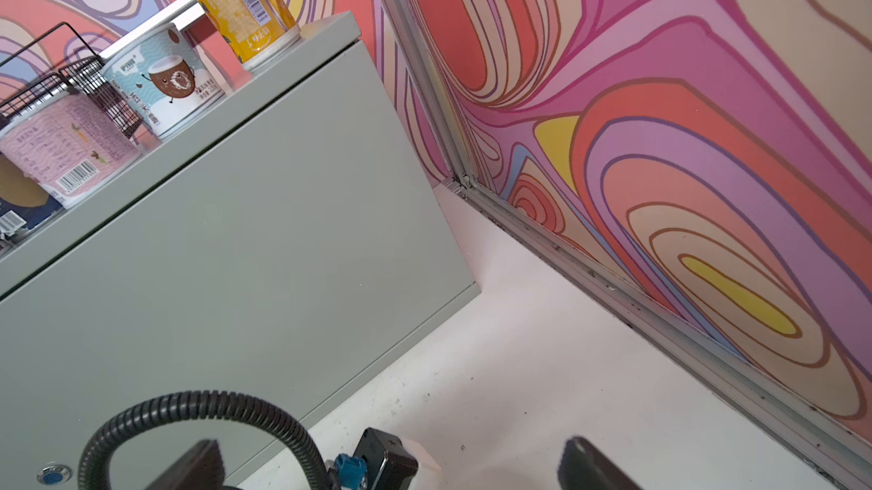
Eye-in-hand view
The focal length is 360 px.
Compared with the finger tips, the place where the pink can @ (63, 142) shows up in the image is higher.
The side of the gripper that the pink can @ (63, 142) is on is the left.
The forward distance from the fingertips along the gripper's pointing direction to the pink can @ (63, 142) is 9 inches.
